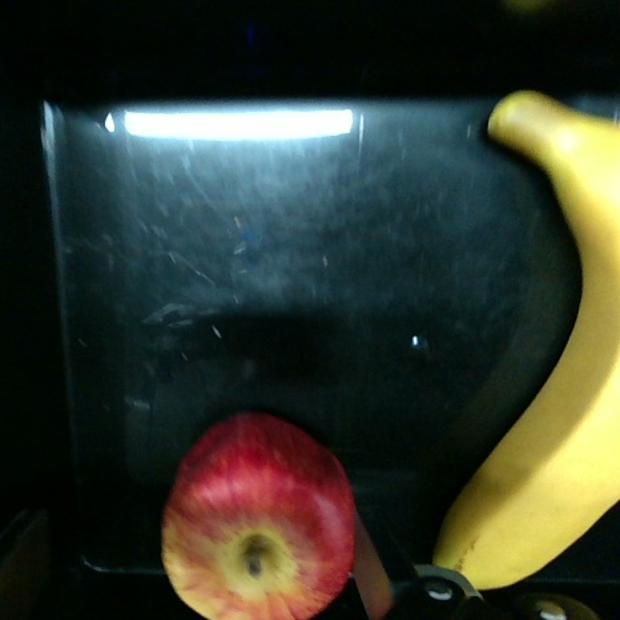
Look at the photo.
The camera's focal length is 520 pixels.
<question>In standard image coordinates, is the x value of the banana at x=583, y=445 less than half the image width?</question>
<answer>No</answer>
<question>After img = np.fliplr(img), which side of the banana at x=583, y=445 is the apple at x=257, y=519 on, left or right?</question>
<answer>Right</answer>
